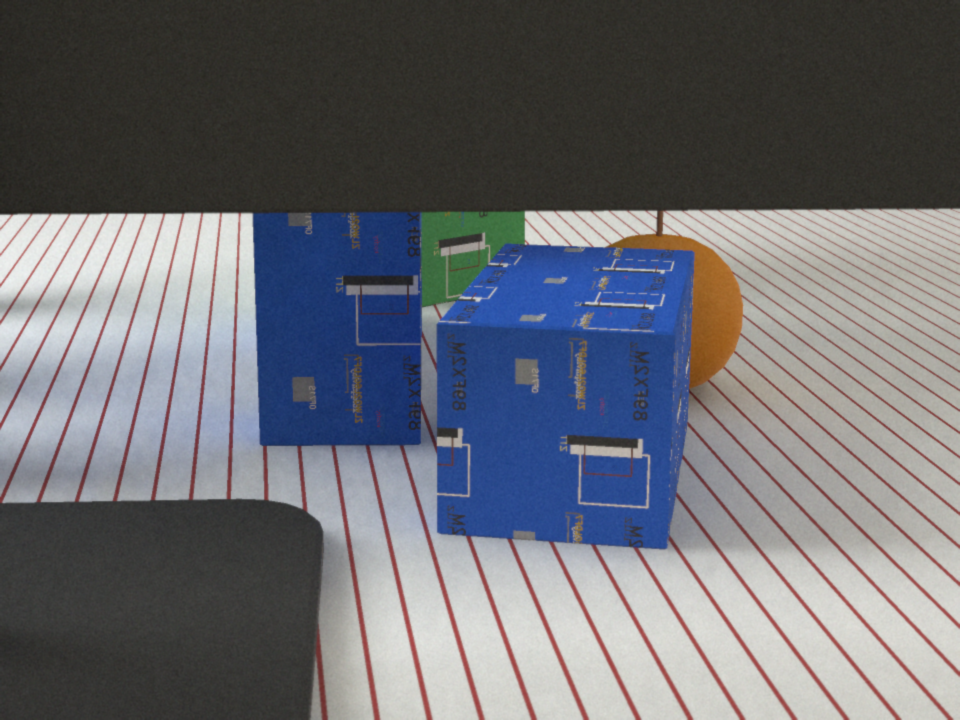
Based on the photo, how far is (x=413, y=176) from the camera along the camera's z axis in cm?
37.1

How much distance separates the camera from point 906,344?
0.705 meters

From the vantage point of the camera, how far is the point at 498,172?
1.220ft

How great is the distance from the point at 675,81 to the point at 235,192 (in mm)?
105

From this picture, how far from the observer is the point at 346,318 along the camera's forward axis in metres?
0.549

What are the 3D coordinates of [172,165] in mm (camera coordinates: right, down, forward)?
(-71, -45, 366)

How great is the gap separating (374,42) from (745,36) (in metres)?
0.085

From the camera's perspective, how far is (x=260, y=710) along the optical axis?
349mm

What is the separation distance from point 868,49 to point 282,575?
0.655ft

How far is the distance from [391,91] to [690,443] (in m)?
0.240

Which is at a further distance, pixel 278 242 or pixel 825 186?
pixel 278 242

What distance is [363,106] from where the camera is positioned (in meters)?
0.366

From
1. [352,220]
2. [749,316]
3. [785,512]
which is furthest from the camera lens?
[749,316]

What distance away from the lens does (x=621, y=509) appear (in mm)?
467

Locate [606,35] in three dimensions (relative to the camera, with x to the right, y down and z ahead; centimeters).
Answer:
(2.9, -7.4, 36.5)

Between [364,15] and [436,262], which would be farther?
[436,262]

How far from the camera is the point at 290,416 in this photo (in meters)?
0.558
